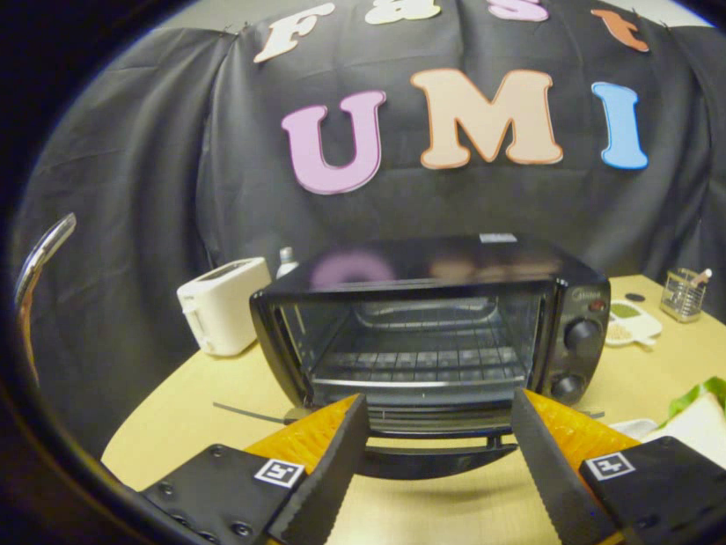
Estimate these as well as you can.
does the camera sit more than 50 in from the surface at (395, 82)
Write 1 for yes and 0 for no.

0

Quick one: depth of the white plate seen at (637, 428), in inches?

5 in

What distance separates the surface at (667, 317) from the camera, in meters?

0.32 m

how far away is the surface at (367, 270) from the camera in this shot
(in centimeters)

27 cm

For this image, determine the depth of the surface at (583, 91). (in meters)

0.43 m

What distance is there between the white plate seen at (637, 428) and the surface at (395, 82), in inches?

34 in

